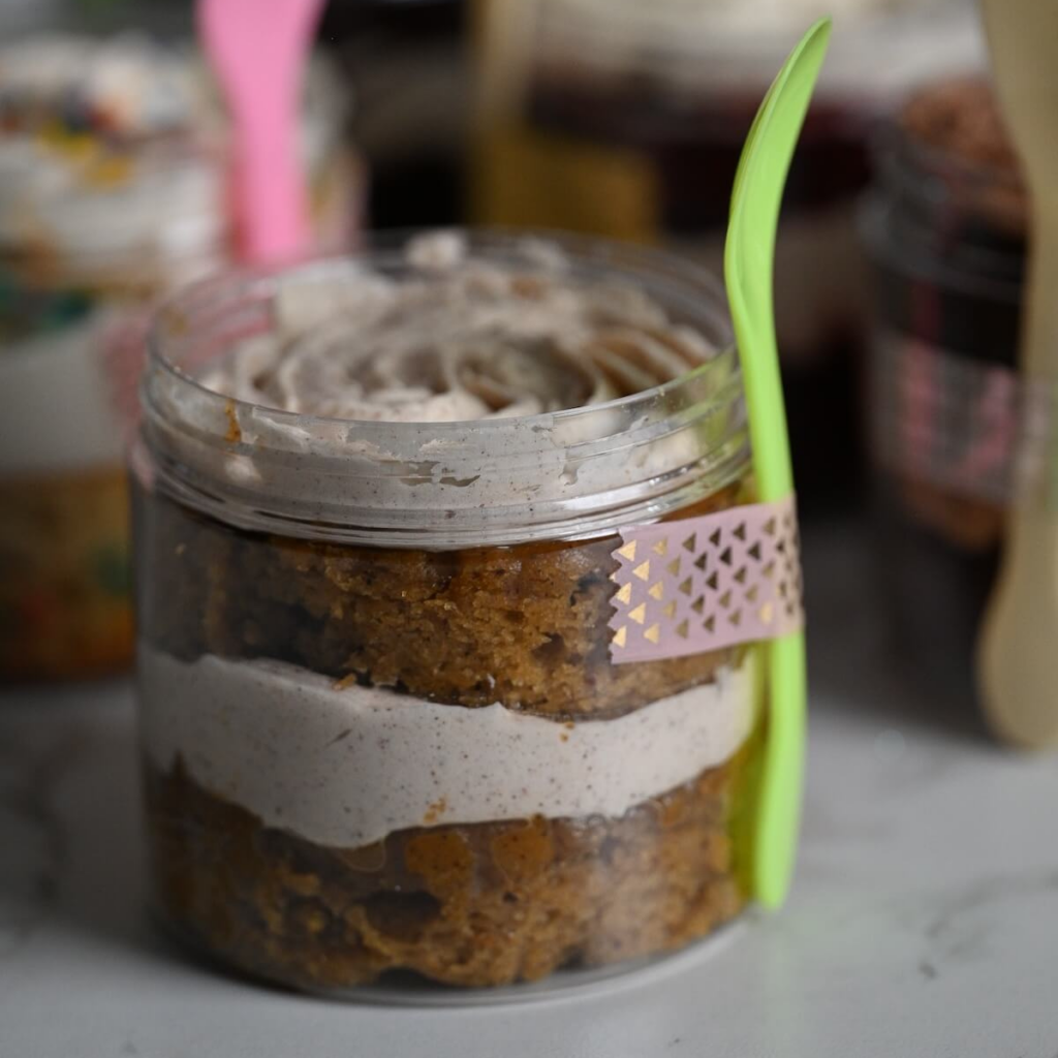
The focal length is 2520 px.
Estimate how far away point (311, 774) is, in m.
0.286
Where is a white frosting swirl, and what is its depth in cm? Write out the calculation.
Pixel: (458, 343)
Edges: (200, 377), (699, 335)
Span in pixels = √((699 − 200)² + (377 − 335)²) = 501 px
Physical span ≈ 6.2 cm
Distance = focal length × physical span ÷ span in pixels = 2520 × 6.2 ÷ 501 = 31.2 cm
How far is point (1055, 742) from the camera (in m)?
0.348
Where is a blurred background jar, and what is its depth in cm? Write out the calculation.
Pixel: (945, 370)
Edges: (941, 696), (951, 83)
Span in pixels = √((951 − 941)² + (696 − 83)²) = 613 px
Physical span ≈ 8.5 cm
Distance = focal length × physical span ÷ span in pixels = 2520 × 8.5 ÷ 613 = 34.9 cm
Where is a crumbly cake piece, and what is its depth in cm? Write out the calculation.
Pixel: (450, 888)
Edges: (159, 896), (743, 875)
Span in pixels = √((743 − 159)² + (896 − 875)²) = 584 px
Physical span ≈ 6.8 cm
Distance = focal length × physical span ÷ span in pixels = 2520 × 6.8 ÷ 584 = 29.3 cm
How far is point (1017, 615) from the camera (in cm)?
33.8
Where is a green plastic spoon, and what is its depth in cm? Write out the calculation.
Pixel: (768, 431)
Edges: (775, 900), (794, 50)
Span in pixels = √((794 − 775)² + (900 − 50)²) = 850 px
Physical span ≈ 9.8 cm
Distance = focal length × physical span ÷ span in pixels = 2520 × 9.8 ÷ 850 = 29.1 cm
